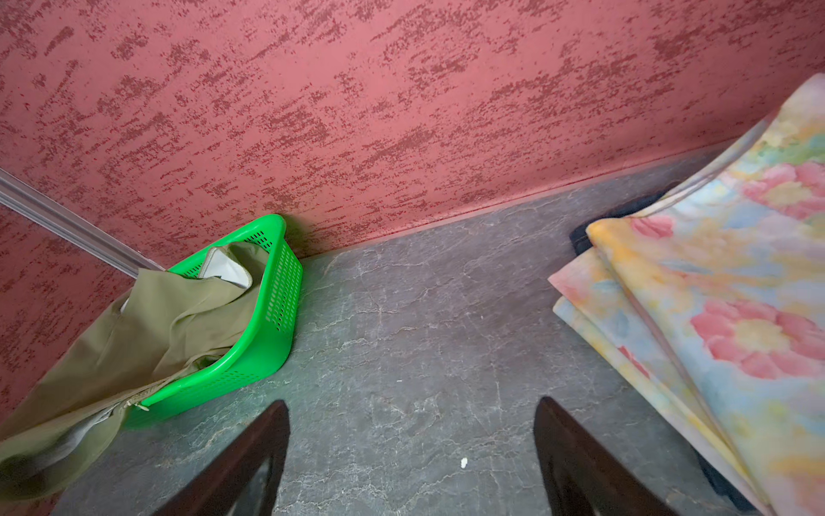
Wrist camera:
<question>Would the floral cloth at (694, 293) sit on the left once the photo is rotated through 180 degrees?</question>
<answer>yes</answer>
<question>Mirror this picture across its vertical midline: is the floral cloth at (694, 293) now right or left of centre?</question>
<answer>left</answer>
